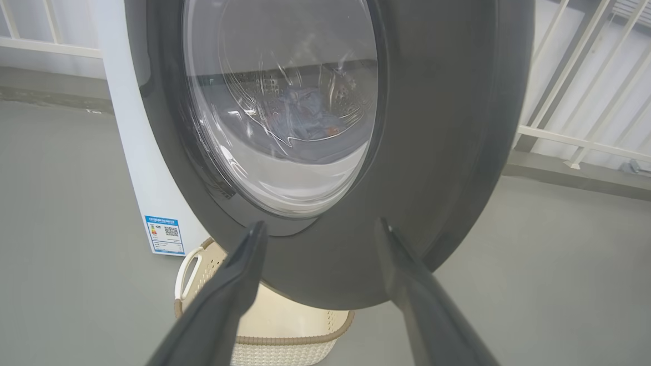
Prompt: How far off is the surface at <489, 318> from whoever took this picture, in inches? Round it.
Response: Its depth is about 25 in.

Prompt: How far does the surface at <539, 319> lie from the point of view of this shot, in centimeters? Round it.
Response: Estimated at 65 cm.

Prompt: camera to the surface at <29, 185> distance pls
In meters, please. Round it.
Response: About 0.76 m.

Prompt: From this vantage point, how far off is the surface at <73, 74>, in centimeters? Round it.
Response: About 114 cm.

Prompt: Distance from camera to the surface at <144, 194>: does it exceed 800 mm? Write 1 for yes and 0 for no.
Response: 0

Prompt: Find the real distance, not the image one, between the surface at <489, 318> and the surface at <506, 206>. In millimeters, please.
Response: About 620 mm apart.

